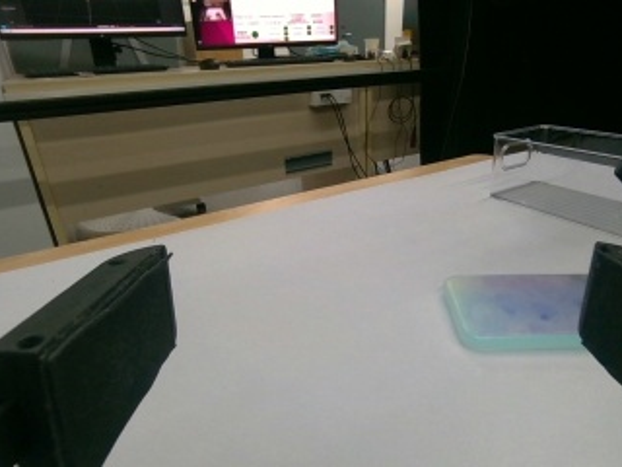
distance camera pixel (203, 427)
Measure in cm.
21.0 cm
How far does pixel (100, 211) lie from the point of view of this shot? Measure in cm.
140.2 cm
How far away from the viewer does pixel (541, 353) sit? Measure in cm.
23.9 cm
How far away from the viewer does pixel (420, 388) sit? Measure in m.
0.222 m
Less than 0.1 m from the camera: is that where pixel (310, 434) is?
No
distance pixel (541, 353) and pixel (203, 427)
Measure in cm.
19.2 cm
